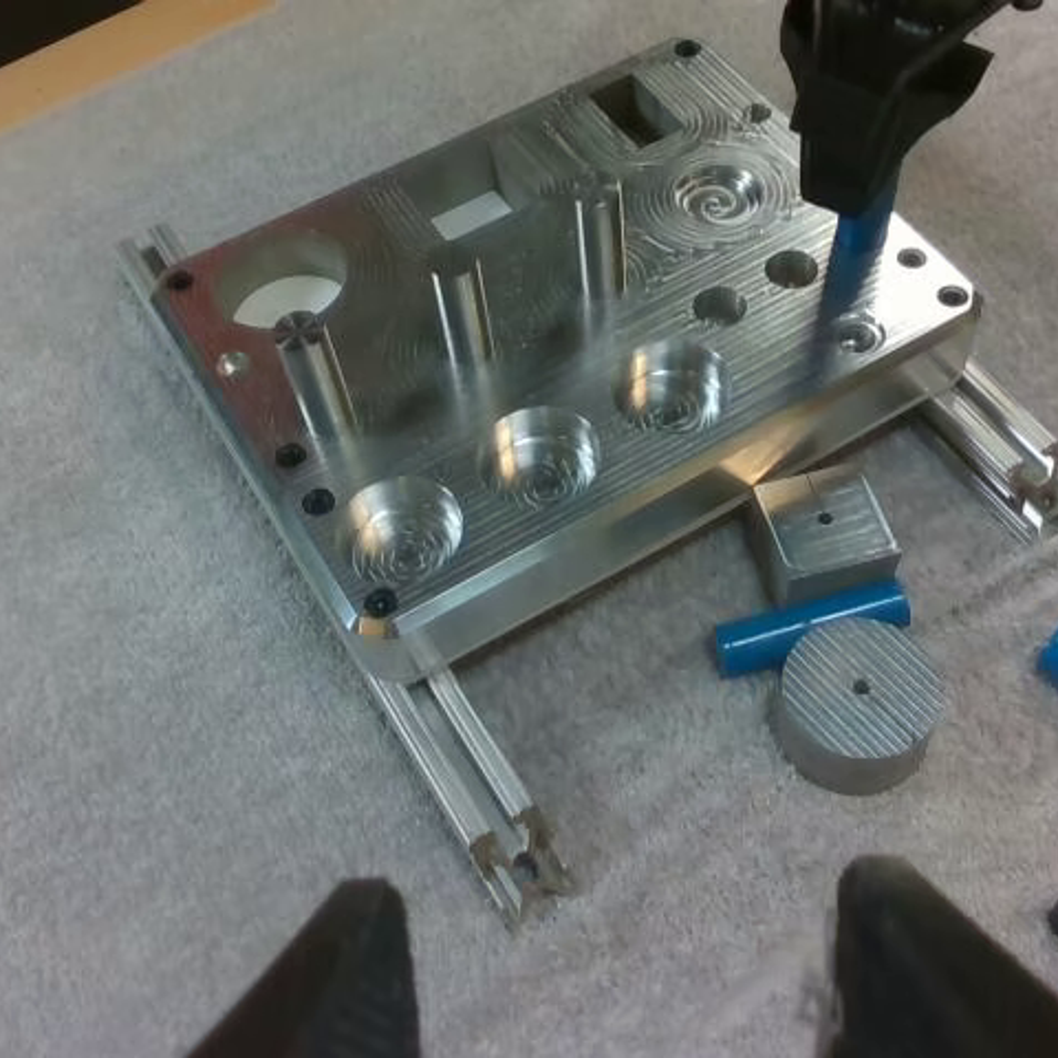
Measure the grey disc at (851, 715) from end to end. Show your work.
Actual span ≈ 5.5 cm
Endpoints: (820, 782), (893, 627)
Span in the image = √((893 − 820)² + (782 − 627)²) = 171 px
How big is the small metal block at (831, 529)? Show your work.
Actual span ≈ 4.6 cm
Endpoints: (753, 551), (883, 515)
Span in the image = √((883 − 753)² + (551 − 515)²) = 135 px
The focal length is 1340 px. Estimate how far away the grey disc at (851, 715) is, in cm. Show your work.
Depth = focal length × actual span / span in the image = 1340 × 5.5 / 171 = 43.1 cm
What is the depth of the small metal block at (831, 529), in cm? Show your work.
Depth = focal length × actual span / span in the image = 1340 × 4.6 / 135 = 45.7 cm
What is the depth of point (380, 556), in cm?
42.7
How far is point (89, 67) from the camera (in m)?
0.658
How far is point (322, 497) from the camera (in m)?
0.437
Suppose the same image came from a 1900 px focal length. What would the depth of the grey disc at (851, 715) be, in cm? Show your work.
Depth = focal length × actual span / span in the image = 1900 × 5.5 / 171 = 61.1 cm
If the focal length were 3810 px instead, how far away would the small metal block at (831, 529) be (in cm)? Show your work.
Depth = focal length × actual span / span in the image = 3810 × 4.6 / 135 = 129.8 cm
